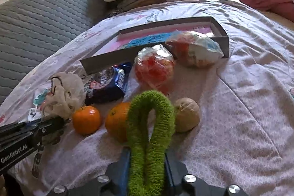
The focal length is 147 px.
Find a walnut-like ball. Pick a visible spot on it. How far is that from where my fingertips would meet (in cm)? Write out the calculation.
Where the fingertips would meet: at (148, 153), depth ≈ 12.9 cm
Walnut-like ball: at (187, 114), depth ≈ 12.7 cm
Forward = object depth - fingertip depth = 12.7 - 12.9 = -0.2 cm
Right of the fingertips ≈ 3.4 cm
Down from the fingertips ≈ -3.5 cm
Straight-line distance = √(forward² + right² + down²) = √((-0.2)² + 3.4² + (-3.5)²) = 4.9 cm
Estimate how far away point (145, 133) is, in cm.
11.5
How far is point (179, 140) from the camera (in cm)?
13.1
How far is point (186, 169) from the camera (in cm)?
8.7
